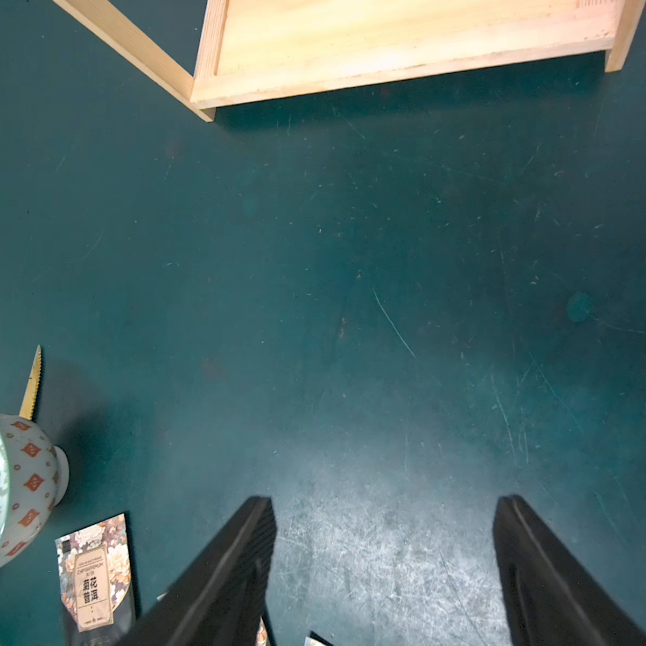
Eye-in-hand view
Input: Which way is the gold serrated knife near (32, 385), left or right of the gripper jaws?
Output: Left
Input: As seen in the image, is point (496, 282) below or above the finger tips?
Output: Above
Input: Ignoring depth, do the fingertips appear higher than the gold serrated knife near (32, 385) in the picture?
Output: No
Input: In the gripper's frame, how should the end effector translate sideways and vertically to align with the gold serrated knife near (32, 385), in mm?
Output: Left 325 millimeters and down 119 millimeters
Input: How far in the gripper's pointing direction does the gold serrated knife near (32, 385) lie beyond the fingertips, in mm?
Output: 211 millimeters
